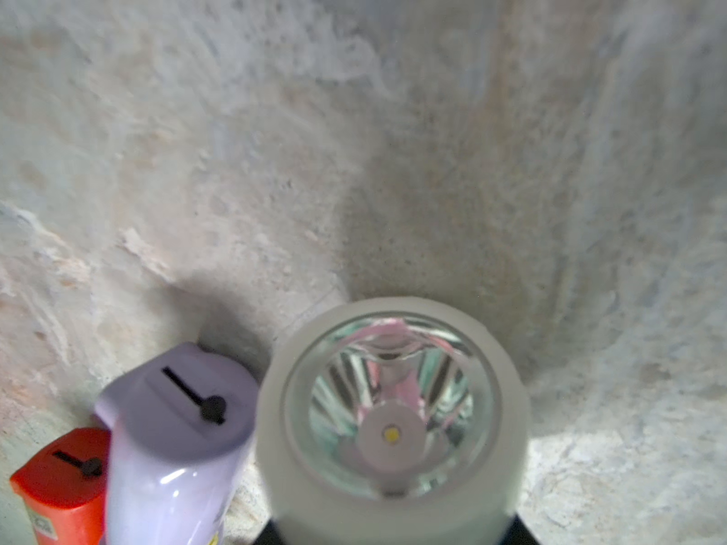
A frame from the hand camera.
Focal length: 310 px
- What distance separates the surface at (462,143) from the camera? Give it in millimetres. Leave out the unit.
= 61
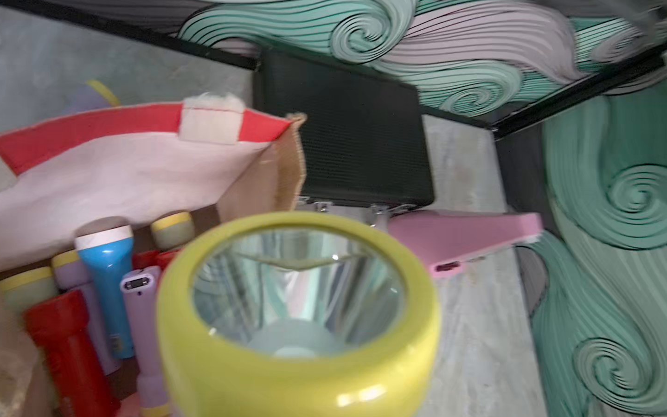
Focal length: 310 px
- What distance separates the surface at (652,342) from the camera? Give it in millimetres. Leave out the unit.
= 618
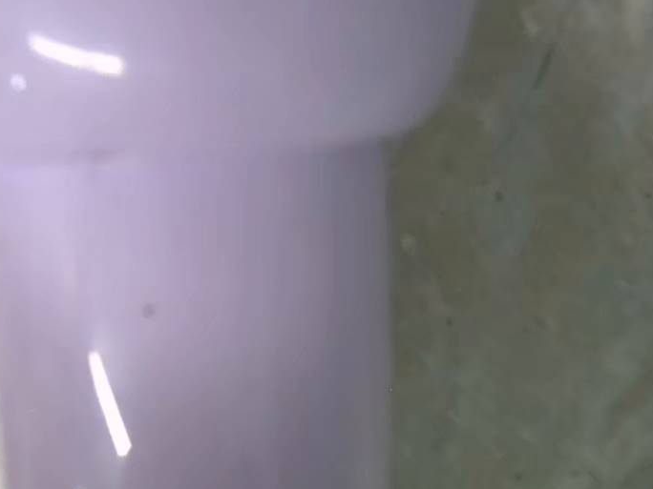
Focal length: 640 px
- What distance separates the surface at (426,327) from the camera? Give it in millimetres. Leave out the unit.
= 96
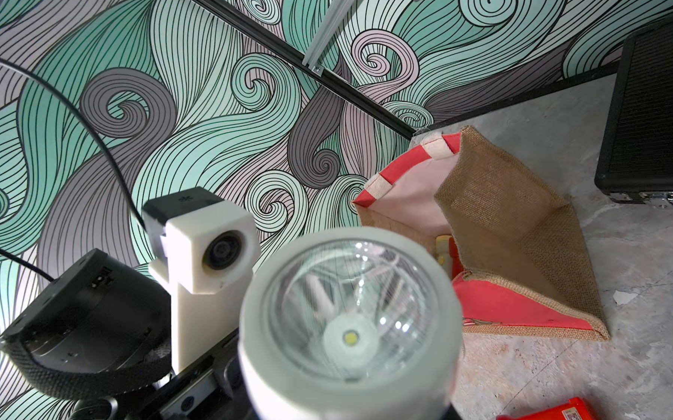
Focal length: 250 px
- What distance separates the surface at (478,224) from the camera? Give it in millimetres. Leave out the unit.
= 297
